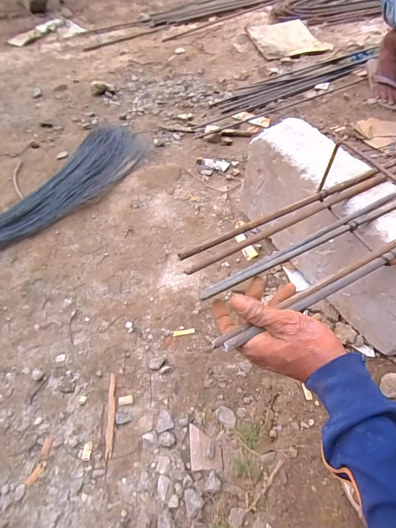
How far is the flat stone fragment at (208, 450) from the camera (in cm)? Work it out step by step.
Opposite edges: (191, 423), (193, 471)
Actual size ≈ 6.6 cm
Apparent size = √((193 - 191)² + (471 - 423)²) = 48 px
Focal length ≈ 320 px
Distance from the camera = focal length × actual size / apparent size = 320 × 6.6 / 48 = 44.0 cm
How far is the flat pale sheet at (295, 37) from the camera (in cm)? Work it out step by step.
Opposite edges: (261, 55), (333, 44)
Actual size ≈ 28.0 cm
Apparent size = √((333 - 261)² + (55 - 44)²) = 73 px
Distance from the camera = focal length × actual size / apparent size = 320 × 28.0 / 73 = 122.7 cm
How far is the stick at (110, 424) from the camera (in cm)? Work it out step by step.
Opposite edges: (114, 374), (107, 462)
Actual size ≈ 12.8 cm
Apparent size = √((114 - 107)² + (462 - 374)²) = 88 px
Distance from the camera = focal length × actual size / apparent size = 320 × 12.8 / 88 = 46.5 cm
